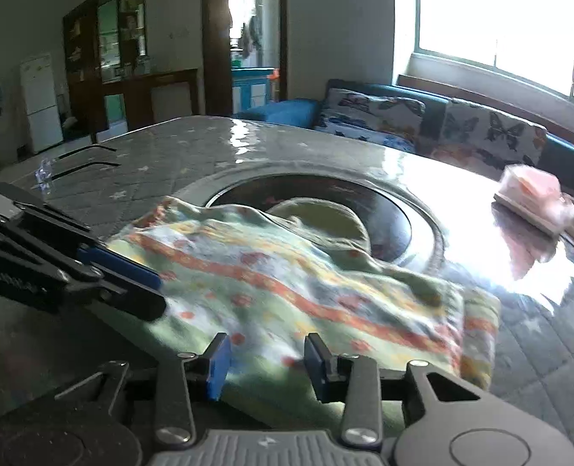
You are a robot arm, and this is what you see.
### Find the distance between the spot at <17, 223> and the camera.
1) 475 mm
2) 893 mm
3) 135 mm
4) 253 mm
3)

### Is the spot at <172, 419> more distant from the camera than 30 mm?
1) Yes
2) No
1)

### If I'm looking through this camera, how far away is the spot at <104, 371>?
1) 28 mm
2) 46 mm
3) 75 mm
3)

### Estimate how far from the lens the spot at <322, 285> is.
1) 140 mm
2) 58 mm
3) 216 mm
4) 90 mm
3)

